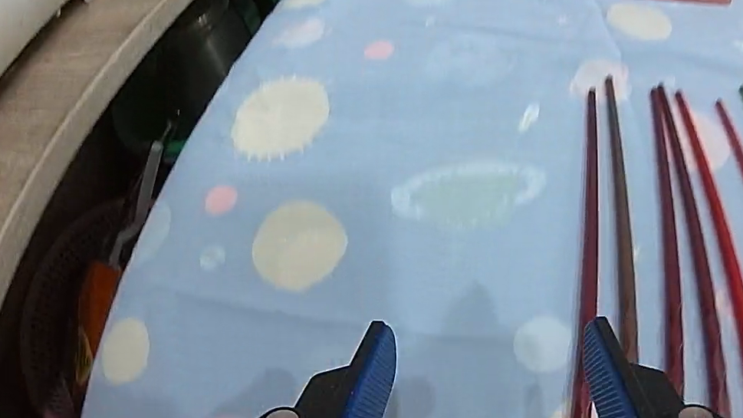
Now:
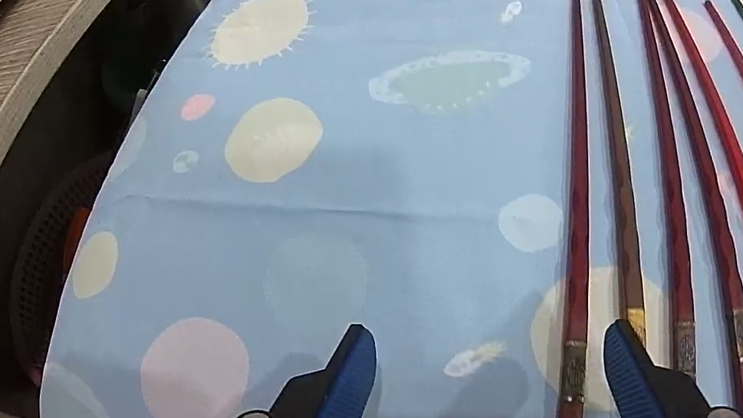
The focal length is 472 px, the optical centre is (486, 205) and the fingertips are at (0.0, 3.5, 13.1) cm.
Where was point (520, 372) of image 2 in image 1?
out of view
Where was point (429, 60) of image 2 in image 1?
[449, 170]
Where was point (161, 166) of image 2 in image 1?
[188, 260]
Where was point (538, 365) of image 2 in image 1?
out of view
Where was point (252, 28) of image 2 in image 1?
[273, 115]
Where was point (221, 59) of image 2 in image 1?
[243, 147]
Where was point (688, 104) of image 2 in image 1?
[694, 219]
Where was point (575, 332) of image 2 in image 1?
out of view
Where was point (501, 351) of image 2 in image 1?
out of view
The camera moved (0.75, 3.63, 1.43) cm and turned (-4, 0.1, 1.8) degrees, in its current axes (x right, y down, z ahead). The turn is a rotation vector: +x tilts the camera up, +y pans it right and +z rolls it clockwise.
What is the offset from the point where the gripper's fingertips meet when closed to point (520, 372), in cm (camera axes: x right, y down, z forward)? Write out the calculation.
Same point in image 1: out of view, so can't triangulate
Estimated depth ≈ 14.7 cm
Right of the camera ≈ 1.1 cm
Down from the camera ≈ 5.5 cm
Offset = (right, down, depth) - fingertips = (1.1, 5.5, 14.7) - (0.0, 3.5, 13.1) = (1.1, 2.0, 1.6) cm
Between the fingers? no
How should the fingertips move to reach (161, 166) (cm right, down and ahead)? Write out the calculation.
Same point in image 1: (188, 260)
Lens distortion: too large to triangulate
Estimated depth ≈ 18.8 cm
Right of the camera ≈ -15.7 cm
Down from the camera ≈ -1.9 cm
Offset = (right, down, depth) - fingertips = (-15.7, -1.9, 18.8) - (0.0, 3.5, 13.1) = (-15.7, -5.4, 5.7) cm
Between the fingers? no
